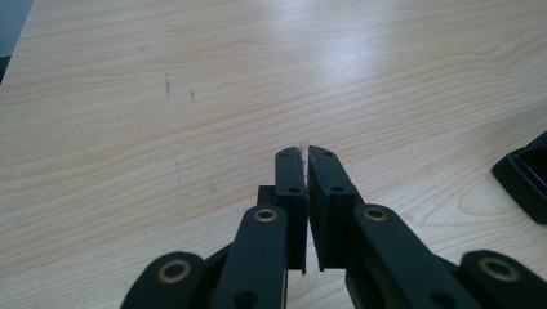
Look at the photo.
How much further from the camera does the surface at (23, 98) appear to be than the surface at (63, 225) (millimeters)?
The range offset of the surface at (23, 98) beyond the surface at (63, 225) is 76 millimetres.

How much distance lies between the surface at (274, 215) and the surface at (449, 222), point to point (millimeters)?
A string stretched from the surface at (274, 215) to the surface at (449, 222) would measure 148 millimetres.

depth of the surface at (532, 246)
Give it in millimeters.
The distance from the camera to the surface at (532, 246) comes out to 161 millimetres.

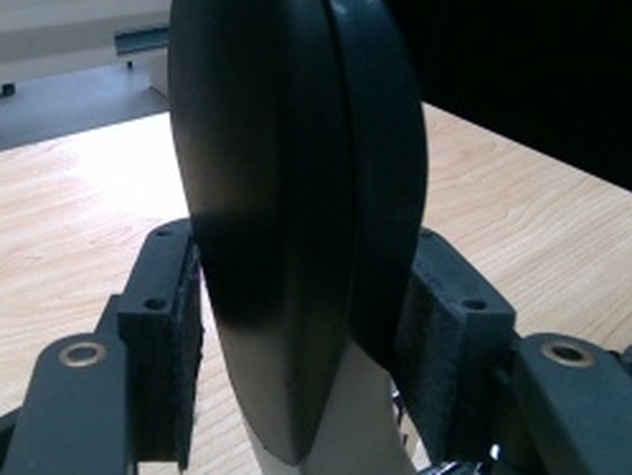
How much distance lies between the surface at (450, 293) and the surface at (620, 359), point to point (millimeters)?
A string stretched from the surface at (450, 293) to the surface at (620, 359) would measure 311 millimetres.

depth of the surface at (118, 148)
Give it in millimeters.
The distance from the camera to the surface at (118, 148) comes out to 522 millimetres.

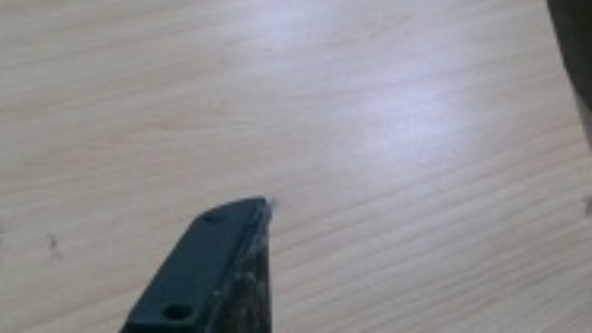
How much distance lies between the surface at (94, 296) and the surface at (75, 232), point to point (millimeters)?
A string stretched from the surface at (94, 296) to the surface at (75, 232) would measure 41 millimetres.

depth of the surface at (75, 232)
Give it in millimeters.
The distance from the camera to the surface at (75, 232) comes out to 308 millimetres.

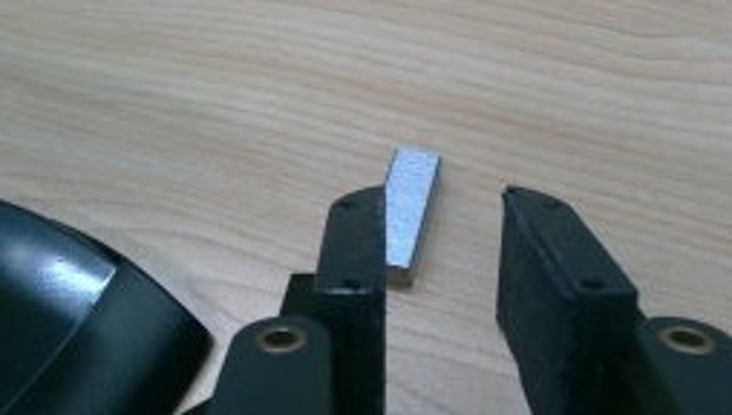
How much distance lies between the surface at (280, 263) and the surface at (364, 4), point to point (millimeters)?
A string stretched from the surface at (280, 263) to the surface at (364, 4) would measure 102 millimetres.

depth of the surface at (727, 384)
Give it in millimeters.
The distance from the camera to the surface at (727, 384) comes out to 60 millimetres.

